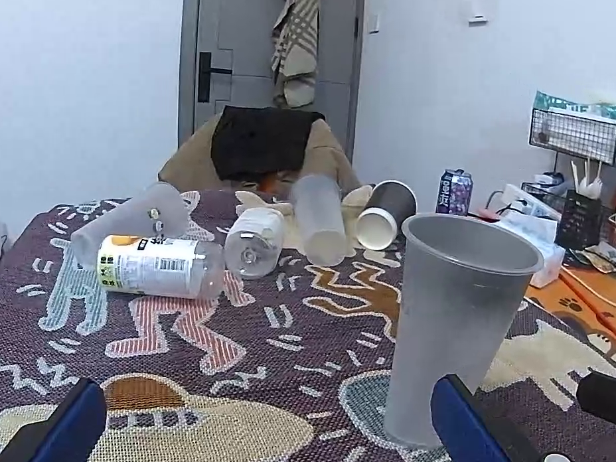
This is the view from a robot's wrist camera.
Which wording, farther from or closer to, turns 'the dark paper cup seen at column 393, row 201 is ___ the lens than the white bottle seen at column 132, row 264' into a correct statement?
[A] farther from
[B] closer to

A

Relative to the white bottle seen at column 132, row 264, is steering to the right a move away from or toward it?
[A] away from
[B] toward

A

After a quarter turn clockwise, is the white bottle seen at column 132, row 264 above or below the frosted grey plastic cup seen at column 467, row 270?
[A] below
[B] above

B

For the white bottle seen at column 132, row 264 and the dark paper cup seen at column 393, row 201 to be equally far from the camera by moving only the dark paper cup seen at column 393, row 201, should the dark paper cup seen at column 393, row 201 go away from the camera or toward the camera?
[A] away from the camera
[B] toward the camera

B

